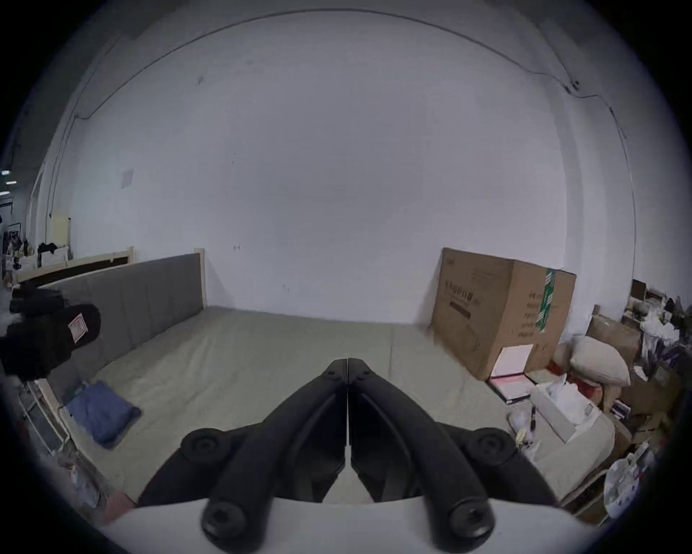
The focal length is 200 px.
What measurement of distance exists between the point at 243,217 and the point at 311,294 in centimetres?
61.3

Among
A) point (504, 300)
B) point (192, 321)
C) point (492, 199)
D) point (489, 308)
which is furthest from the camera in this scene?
point (492, 199)

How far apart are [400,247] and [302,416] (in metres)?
1.13

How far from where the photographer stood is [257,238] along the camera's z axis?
110.5 centimetres

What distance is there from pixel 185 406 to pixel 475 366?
41.05 inches

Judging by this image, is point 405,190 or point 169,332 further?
point 405,190

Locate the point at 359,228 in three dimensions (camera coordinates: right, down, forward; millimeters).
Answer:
(75, -266, 1100)

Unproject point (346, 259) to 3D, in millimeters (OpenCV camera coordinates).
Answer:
(4, -99, 1132)

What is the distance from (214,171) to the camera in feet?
3.34

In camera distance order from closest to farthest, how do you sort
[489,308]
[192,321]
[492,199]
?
[489,308] < [192,321] < [492,199]

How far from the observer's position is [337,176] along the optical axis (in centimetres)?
104.3

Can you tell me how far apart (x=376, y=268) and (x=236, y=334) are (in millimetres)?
811

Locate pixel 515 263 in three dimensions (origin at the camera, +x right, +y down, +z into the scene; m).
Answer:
(0.593, -0.050, 0.553)

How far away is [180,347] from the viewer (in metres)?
0.65

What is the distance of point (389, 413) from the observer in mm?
62

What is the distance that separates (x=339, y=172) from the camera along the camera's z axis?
40.88 inches

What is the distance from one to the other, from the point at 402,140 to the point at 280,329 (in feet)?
4.10

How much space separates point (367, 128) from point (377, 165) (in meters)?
0.24

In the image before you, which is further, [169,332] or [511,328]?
[169,332]

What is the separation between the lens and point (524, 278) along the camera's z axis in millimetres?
559

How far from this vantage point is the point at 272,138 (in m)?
0.99

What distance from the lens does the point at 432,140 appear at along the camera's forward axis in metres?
0.98

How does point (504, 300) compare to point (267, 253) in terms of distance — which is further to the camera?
point (267, 253)
